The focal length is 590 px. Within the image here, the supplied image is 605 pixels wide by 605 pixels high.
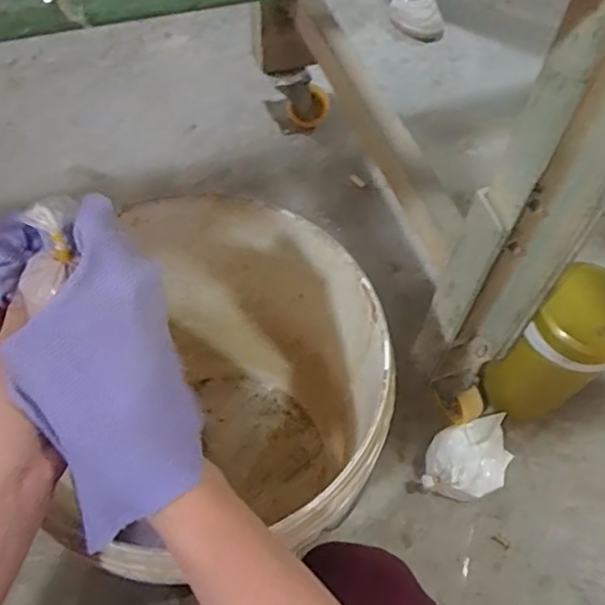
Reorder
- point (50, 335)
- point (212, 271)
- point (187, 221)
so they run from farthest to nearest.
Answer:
point (212, 271), point (187, 221), point (50, 335)

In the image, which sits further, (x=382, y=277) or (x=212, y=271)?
(x=382, y=277)

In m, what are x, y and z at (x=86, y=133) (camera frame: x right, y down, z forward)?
(-0.370, -0.290, 1.031)

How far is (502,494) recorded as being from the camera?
772 mm

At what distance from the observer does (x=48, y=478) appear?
0.321 meters

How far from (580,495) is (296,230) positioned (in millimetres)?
540

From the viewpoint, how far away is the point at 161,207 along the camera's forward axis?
538mm

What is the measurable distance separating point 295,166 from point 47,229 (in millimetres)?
792

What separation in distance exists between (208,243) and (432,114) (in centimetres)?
68.0

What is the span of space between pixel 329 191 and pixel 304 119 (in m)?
0.162

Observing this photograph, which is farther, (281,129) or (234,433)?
(281,129)

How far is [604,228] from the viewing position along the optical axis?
983 millimetres

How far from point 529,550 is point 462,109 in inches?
30.82

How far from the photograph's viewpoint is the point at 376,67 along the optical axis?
116.5 cm

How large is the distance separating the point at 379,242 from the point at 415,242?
6.1 centimetres

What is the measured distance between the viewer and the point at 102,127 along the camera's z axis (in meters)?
1.036

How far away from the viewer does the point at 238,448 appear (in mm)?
776

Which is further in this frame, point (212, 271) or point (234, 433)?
point (234, 433)

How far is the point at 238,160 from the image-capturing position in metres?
1.057

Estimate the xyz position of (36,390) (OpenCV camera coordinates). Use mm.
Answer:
(-134, 44, 302)

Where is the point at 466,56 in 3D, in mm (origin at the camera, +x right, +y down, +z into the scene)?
(341, -510, 1230)

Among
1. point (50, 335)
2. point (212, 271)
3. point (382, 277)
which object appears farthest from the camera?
point (382, 277)

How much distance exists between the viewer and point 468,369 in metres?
0.753
